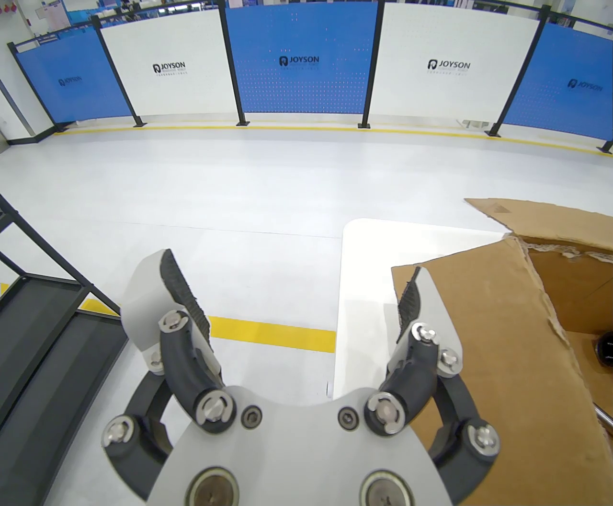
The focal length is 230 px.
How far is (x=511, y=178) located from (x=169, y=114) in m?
3.805

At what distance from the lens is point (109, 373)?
92.2cm

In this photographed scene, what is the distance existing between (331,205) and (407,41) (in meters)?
1.893

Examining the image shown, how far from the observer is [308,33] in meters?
2.090

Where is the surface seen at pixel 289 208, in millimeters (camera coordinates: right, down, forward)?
(-53, -362, 1654)

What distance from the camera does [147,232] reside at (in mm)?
1507

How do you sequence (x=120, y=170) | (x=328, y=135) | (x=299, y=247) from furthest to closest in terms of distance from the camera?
(x=328, y=135) > (x=120, y=170) > (x=299, y=247)

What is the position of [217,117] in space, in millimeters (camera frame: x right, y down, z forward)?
(-999, -1754, 2792)

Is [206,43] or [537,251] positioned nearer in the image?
[537,251]

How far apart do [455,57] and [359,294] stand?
300.4 centimetres

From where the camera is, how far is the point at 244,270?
129.0 centimetres

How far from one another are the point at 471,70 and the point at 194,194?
2919 mm

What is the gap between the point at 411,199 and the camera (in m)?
1.707

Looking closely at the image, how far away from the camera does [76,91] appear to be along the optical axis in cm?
269.7

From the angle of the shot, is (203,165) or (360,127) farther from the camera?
(360,127)

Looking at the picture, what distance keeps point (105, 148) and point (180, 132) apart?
0.835m

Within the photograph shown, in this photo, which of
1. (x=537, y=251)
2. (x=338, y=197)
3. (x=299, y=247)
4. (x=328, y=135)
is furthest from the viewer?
(x=328, y=135)

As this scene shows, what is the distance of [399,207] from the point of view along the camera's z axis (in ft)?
5.411

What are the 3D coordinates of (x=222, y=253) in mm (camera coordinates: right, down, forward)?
(-447, -32, 1377)

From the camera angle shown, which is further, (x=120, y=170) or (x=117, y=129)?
(x=117, y=129)

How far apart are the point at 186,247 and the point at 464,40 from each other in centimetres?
306.0

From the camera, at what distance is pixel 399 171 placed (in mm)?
1973

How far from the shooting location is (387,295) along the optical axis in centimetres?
35.8
